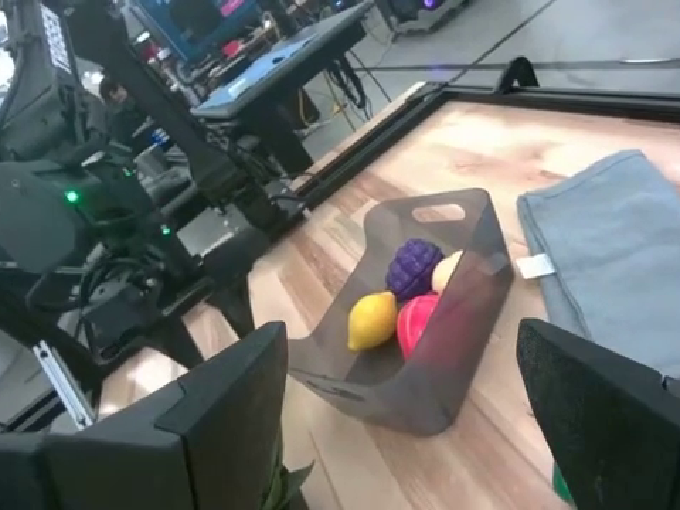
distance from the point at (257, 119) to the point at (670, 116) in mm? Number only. 870
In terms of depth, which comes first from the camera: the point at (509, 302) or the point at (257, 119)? point at (509, 302)
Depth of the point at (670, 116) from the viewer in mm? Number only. 422
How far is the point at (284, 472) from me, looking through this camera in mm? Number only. 317
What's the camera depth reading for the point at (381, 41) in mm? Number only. 5048
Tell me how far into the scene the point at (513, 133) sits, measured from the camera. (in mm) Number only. 576
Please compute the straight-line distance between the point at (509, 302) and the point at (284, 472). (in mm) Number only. 222
